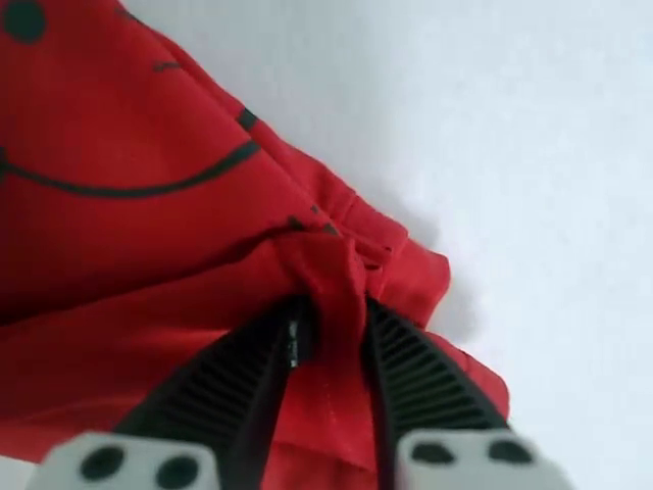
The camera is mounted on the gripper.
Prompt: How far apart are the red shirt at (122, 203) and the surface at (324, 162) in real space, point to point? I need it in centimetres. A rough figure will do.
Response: It comes to 6 cm.

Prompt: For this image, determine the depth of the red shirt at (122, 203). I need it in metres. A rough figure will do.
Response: It's about 0.13 m away.

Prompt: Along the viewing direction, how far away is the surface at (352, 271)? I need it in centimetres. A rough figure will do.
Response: I'd say 13 cm.

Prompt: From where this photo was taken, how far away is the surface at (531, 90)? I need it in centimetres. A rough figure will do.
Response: About 13 cm from the camera.

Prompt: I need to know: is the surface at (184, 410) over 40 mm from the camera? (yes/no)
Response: yes

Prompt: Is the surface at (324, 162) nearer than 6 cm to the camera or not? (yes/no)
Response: no

